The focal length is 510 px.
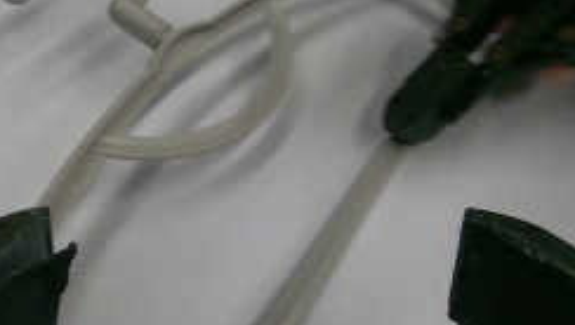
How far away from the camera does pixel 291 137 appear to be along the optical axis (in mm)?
239

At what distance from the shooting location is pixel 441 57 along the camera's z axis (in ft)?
0.72

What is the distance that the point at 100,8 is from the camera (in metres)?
0.28

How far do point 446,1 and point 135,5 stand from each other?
179 mm

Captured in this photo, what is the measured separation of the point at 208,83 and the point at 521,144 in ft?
0.49

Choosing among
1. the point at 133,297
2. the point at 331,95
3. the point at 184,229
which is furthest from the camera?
the point at 331,95

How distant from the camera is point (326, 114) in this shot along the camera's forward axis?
0.829 feet

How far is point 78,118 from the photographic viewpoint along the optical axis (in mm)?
226

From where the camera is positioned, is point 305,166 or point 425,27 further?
point 425,27

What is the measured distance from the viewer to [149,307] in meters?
0.17

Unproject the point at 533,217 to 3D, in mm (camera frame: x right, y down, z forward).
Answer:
(102, 24, 231)

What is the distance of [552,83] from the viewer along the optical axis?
0.29 m

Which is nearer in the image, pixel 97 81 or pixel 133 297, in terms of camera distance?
pixel 133 297

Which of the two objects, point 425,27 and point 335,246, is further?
point 425,27

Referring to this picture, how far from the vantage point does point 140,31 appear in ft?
0.86

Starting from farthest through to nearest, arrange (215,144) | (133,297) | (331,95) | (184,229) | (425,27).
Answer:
(425,27), (331,95), (215,144), (184,229), (133,297)

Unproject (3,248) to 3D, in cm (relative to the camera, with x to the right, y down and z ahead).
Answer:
(-4.4, 1.3, 7.3)

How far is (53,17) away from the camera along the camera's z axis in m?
0.27

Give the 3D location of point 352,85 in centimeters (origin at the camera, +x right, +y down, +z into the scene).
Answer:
(3.1, -3.8, 26.8)

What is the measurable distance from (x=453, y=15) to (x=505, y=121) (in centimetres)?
7.3

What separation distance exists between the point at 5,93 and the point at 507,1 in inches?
8.58

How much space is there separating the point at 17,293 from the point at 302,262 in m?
0.13

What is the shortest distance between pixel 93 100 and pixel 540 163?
20.9 cm
